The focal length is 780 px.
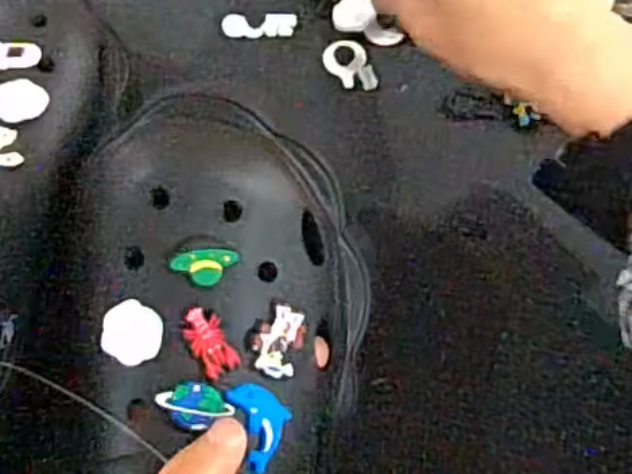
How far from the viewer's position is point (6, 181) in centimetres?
29.3

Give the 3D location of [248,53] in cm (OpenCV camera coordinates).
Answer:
(-4.0, -10.4, 44.1)

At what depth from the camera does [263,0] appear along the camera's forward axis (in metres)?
0.449

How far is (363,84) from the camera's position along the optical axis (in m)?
0.439

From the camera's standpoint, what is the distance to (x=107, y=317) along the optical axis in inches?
11.01

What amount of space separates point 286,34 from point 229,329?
8.61 inches

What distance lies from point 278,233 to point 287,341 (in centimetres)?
4.1

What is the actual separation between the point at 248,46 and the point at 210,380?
23.0 cm

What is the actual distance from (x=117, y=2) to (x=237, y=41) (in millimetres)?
75

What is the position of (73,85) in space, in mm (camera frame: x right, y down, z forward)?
(-109, -68, 337)

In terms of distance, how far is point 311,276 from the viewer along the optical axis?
0.994 feet

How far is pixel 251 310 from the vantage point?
288 millimetres

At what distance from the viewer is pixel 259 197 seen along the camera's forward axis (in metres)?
0.296

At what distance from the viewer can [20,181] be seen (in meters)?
0.299

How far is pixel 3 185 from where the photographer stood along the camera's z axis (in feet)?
0.955

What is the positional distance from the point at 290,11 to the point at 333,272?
0.647 feet

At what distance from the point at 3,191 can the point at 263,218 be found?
0.335ft

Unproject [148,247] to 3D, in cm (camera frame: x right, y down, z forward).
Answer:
(-6.3, 0.4, 28.1)
